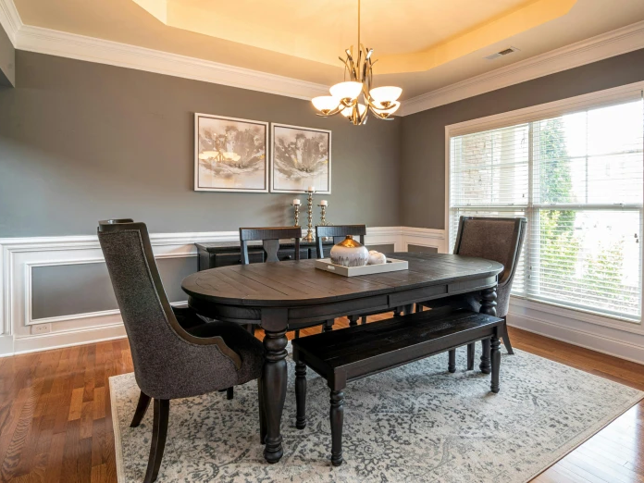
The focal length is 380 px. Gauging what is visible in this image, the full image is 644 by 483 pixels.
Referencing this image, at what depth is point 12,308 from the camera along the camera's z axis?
298 cm

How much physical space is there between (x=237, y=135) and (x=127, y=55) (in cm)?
111

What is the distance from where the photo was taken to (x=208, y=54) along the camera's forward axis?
11.2 feet

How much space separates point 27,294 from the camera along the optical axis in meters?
3.03

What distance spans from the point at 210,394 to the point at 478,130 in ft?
11.8

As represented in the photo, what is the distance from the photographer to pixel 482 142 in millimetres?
3990

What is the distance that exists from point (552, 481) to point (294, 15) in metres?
3.43

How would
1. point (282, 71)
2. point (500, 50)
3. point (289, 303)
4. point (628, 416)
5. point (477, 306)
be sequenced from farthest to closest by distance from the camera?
point (282, 71), point (500, 50), point (477, 306), point (628, 416), point (289, 303)

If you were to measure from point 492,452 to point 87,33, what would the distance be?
3.97 meters

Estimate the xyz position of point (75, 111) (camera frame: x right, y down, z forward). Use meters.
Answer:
(-2.02, -1.07, 3.15)

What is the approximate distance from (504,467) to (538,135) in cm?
297

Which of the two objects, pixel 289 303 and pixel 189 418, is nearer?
pixel 289 303

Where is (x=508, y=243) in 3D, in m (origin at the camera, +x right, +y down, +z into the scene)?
(1.44, 0.02, 2.87)

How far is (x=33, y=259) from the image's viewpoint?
3043 mm

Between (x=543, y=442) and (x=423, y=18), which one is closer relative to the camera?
(x=543, y=442)

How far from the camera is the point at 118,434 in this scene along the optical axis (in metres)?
1.92

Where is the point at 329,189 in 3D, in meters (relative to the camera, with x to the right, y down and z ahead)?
(0.10, -0.61, 4.39)

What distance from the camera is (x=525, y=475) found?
1575 mm

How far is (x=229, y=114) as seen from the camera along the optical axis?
3.76m

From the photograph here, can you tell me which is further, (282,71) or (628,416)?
(282,71)

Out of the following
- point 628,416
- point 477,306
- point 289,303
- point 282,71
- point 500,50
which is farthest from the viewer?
point 282,71

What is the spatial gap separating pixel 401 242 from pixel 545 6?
2924mm

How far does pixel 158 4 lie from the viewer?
2797 millimetres
